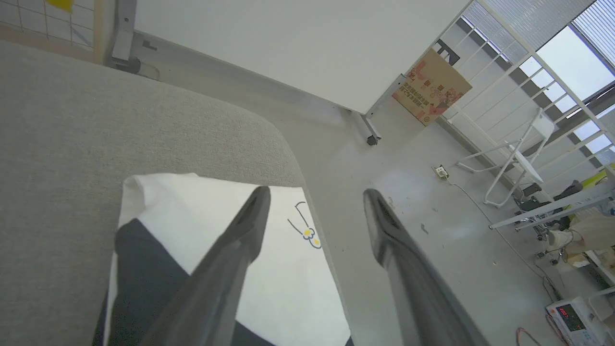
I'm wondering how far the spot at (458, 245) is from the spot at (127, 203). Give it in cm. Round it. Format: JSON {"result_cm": 149}
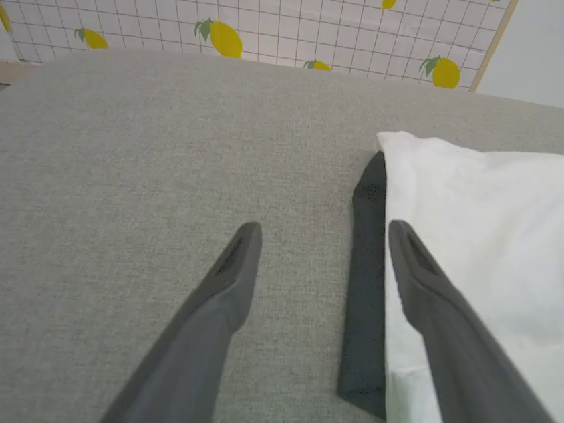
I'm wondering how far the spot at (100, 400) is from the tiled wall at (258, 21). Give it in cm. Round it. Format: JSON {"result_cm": 87}
